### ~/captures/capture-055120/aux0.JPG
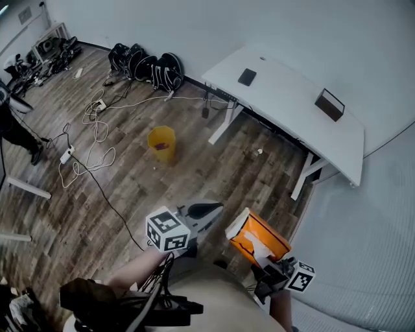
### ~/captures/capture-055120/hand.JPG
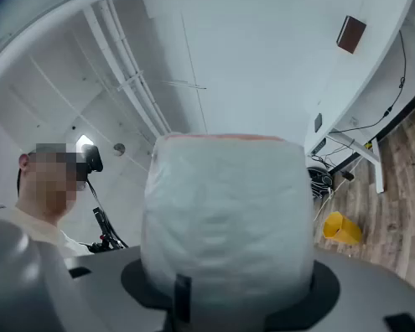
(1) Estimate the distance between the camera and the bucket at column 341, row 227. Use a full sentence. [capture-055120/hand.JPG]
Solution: The bucket at column 341, row 227 lies at roughly 51 centimeters from the camera.
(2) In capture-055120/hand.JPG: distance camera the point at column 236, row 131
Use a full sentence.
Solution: The point at column 236, row 131 has a depth from the camera of 176 centimeters.
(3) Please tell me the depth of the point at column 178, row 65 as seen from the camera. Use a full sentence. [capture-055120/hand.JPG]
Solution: The point at column 178, row 65 is at a depth of 130 centimeters.
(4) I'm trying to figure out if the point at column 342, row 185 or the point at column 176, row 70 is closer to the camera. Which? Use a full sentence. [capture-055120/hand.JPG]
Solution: Comparing the point at column 342, row 185 with the point at column 176, row 70, the nearer to the camera is the point at column 342, row 185.
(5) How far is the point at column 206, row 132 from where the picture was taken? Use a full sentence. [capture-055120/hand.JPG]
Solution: The estimated depth of the point at column 206, row 132 from the camera is 215 centimeters.
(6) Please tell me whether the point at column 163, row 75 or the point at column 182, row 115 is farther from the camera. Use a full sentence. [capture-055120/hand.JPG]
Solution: Of the pair the point at column 163, row 75 and the point at column 182, row 115, the one farther out is the point at column 182, row 115.
